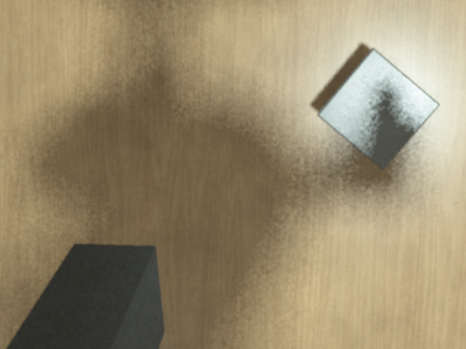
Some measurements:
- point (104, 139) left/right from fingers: left by 14.7 centimetres
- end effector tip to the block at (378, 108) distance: 24.2 centimetres
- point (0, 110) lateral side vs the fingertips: left
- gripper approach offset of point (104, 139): 27.3 centimetres
